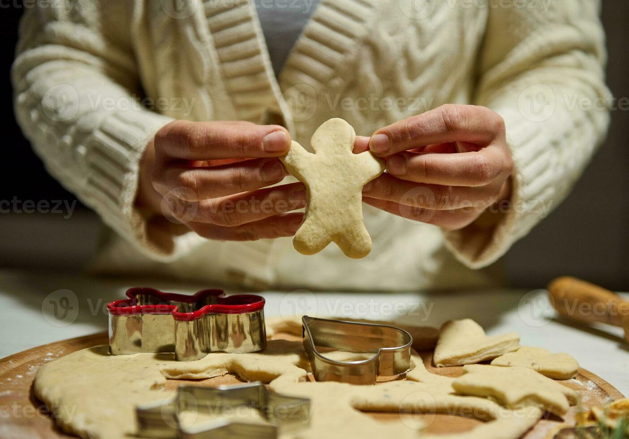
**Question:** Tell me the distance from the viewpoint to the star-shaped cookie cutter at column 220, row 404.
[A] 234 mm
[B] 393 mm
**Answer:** B

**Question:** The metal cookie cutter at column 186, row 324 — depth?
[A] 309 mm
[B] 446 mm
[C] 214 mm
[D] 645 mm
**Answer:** B

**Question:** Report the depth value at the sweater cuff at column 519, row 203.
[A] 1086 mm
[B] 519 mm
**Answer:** B

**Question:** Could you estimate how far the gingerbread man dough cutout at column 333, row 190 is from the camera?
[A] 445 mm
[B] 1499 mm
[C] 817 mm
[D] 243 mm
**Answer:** A

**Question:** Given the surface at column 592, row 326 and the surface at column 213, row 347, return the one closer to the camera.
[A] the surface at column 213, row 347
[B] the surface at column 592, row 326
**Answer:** A

